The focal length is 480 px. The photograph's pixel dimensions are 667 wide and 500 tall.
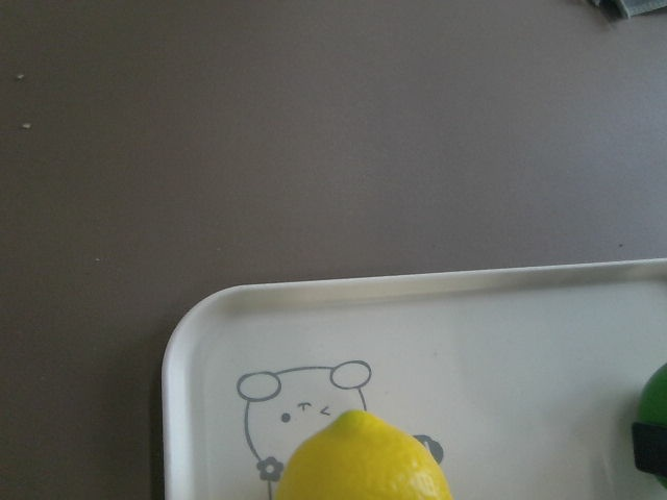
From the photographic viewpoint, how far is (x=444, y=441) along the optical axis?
0.727 ft

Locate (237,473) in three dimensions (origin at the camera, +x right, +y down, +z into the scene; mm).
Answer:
(-39, 90, 196)

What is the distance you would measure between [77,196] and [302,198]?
0.10 metres

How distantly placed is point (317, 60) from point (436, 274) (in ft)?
0.45

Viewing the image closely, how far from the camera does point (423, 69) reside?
0.947ft

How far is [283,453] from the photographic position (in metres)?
0.20

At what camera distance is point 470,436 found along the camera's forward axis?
225mm

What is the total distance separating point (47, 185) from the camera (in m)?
0.21

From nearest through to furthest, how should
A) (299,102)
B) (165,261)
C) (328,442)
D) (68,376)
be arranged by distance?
(328,442) → (68,376) → (165,261) → (299,102)

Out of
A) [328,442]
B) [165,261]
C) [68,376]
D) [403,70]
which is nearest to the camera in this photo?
[328,442]

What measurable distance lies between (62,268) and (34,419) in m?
0.06

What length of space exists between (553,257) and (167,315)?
20.5cm

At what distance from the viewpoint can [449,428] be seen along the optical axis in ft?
0.73

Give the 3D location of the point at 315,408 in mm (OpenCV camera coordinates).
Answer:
(-8, 68, 212)

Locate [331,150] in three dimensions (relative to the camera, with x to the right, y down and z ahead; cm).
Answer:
(-0.1, -5.4, 25.6)

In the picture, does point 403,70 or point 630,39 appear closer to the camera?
point 403,70

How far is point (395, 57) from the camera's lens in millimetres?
286

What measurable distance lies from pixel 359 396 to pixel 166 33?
20.7cm

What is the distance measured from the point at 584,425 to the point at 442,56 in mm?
221

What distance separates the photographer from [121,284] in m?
0.21

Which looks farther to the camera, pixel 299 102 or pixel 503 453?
pixel 299 102

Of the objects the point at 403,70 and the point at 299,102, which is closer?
the point at 299,102

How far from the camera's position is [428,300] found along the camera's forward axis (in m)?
0.24
